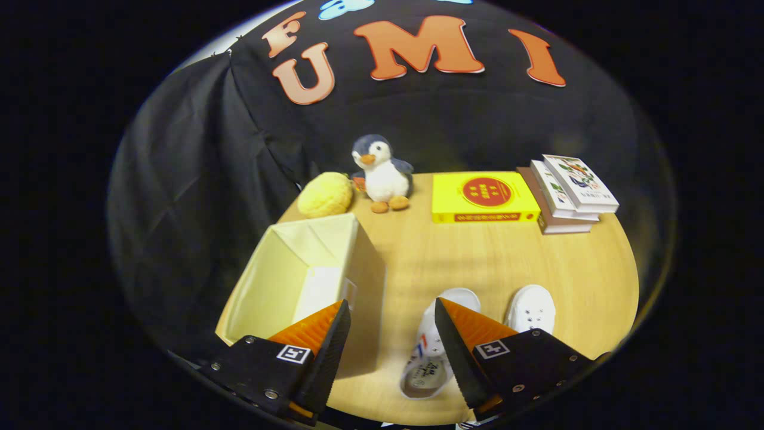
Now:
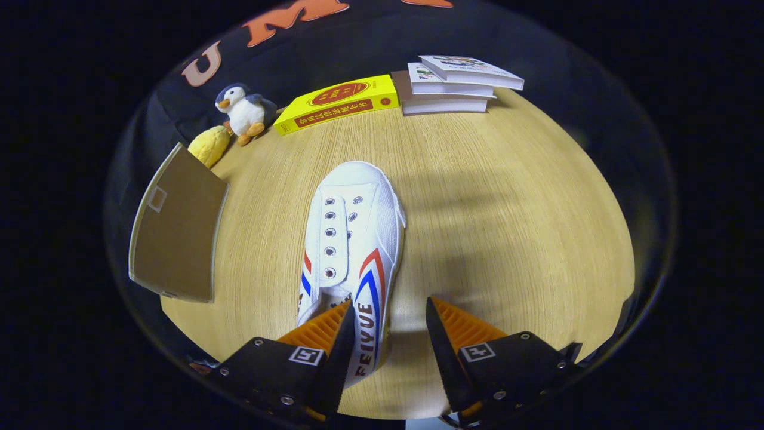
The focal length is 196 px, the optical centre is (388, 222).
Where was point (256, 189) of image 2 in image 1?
[421, 283]
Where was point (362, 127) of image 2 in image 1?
[517, 241]
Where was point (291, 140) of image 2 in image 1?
[450, 233]
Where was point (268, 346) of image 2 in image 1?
on the gripper
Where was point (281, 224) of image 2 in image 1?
hidden
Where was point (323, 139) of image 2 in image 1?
[487, 246]
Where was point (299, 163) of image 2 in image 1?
[470, 268]
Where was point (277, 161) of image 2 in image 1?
[441, 257]
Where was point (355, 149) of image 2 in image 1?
[518, 266]
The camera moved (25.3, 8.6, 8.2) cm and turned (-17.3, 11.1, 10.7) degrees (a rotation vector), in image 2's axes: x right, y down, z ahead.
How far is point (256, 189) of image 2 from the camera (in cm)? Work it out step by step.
Match in image 1: (421, 283)
Lens distortion: too large to triangulate
Estimated depth ≈ 30.4 cm
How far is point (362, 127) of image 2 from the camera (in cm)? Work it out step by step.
Match in image 1: (517, 241)
Lens distortion: too large to triangulate
Estimated depth ≈ 32.1 cm
